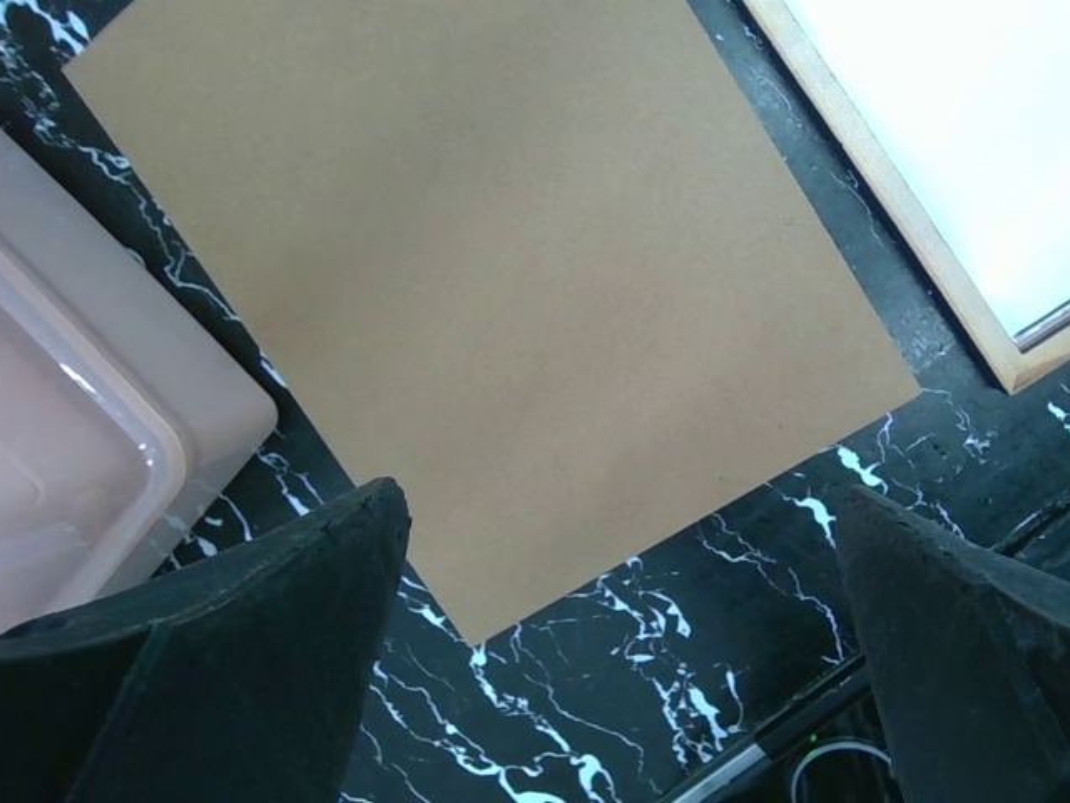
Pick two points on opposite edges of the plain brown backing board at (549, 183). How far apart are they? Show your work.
True span ≈ 30.0 cm
Opposite edges: (271, 357), (727, 73)
Span in pixels = sqrt((727 - 271)^2 + (357 - 73)^2) = 537 px
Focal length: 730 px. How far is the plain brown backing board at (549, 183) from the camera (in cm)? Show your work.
Depth = focal length * true span / span in pixels = 730 * 30.0 / 537 = 40.8 cm
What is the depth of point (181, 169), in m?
0.41
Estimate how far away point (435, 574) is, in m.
0.44
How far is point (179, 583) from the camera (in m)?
0.09
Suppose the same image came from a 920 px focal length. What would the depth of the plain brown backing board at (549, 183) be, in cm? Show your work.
Depth = focal length * true span / span in pixels = 920 * 30.0 / 537 = 51.4 cm
